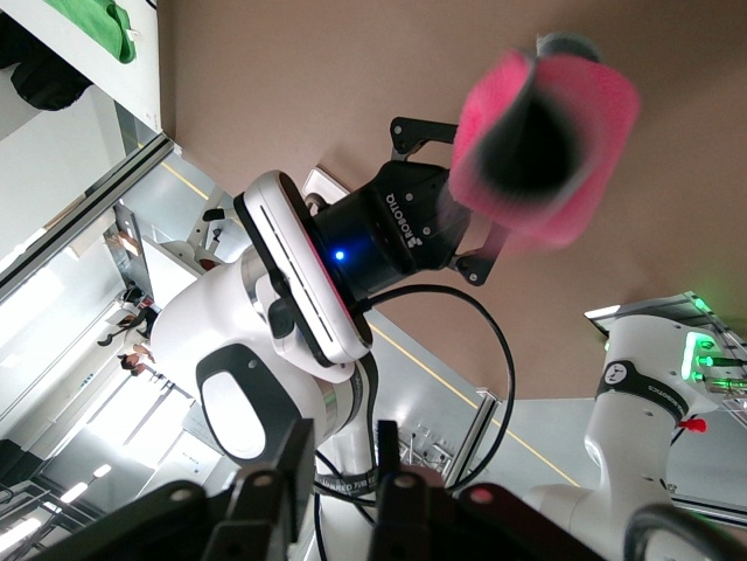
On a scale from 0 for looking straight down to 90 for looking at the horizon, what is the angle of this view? ~64°
